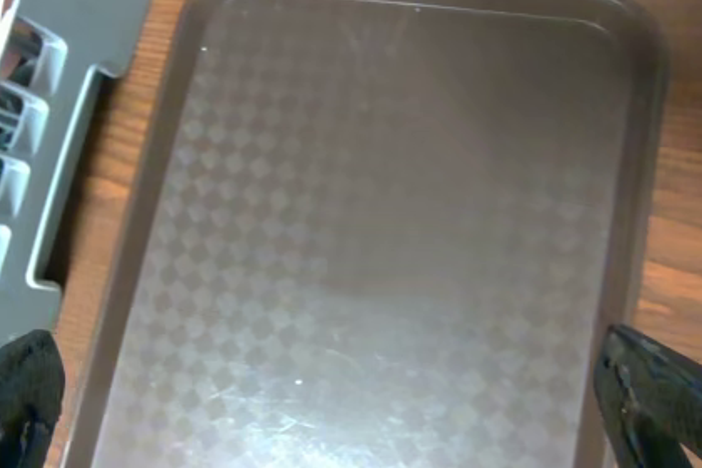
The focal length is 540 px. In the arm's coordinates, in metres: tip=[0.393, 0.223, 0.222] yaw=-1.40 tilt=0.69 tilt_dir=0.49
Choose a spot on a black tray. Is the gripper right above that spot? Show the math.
Black tray: pixel (380, 263)
Going straight down, the gripper lands at: (421, 325)
Gap right in the picture: about -0.023 m
Gap up in the picture: about 0.036 m
Picture right, in the arm's axes = (cos(yaw), sin(yaw)) = (cos(-1.40), sin(-1.40)) = (0.170, -0.985)
Picture up, in the arm's axes = (-sin(yaw), cos(yaw)) = (0.985, 0.170)
Move = gap right * picture right + gap up * picture up = -0.023 * (0.170, -0.985) + 0.036 * (0.985, 0.170) = (0.032, 0.029) m
New position = tip + move = (0.393, 0.223) + (0.032, 0.029) = (0.425, 0.252) m
Distance to move = sqrt(0.032^2 + 0.029^2) = 0.043 m
Lined up (within 0.02 m)? 0.043 >= 0.02, so no
